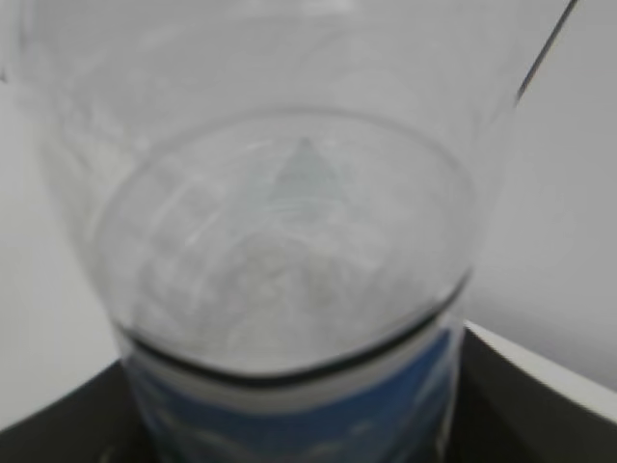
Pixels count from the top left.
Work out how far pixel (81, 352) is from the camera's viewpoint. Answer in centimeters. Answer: 21.1 centimetres.
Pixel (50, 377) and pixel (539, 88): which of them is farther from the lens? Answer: Pixel (539, 88).
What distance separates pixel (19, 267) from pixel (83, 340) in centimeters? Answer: 6.0 centimetres.
